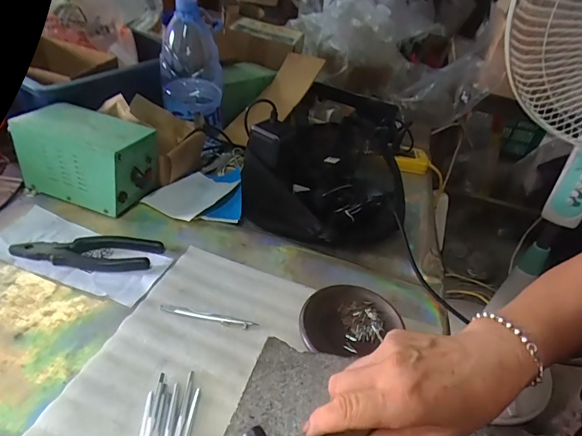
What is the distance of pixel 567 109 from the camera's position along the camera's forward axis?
613 mm

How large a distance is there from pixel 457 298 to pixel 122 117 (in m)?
1.08

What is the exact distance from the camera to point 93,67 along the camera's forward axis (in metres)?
0.67

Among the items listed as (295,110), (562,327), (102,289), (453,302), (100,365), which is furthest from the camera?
(453,302)

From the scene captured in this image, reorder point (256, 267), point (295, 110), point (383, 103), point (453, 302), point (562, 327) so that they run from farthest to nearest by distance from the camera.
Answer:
point (453, 302) > point (383, 103) > point (295, 110) > point (256, 267) > point (562, 327)

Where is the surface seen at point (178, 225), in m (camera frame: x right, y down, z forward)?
(-0.155, 0.011, 0.547)

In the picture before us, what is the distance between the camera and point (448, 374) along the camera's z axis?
0.26m

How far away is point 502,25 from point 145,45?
0.65 meters

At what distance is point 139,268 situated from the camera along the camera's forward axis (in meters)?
0.48

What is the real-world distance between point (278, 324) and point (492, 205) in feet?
3.98

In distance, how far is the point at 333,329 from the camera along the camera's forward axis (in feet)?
1.42

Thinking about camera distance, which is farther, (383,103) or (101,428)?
(383,103)

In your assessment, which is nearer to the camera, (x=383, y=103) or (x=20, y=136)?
(x=20, y=136)

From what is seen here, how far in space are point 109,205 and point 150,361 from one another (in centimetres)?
24.6

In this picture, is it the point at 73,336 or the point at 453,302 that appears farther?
the point at 453,302

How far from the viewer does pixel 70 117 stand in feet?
1.78

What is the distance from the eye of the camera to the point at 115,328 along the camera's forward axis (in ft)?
1.37

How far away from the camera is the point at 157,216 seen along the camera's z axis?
559mm

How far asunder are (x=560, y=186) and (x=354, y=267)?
17.56 inches

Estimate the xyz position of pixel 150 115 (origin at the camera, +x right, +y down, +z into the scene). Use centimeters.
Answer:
(-23.9, -17.5, 67.7)

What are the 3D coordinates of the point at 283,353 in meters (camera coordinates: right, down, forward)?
(-0.007, 0.119, 0.349)

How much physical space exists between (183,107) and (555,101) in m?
0.58

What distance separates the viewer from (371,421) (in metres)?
0.25
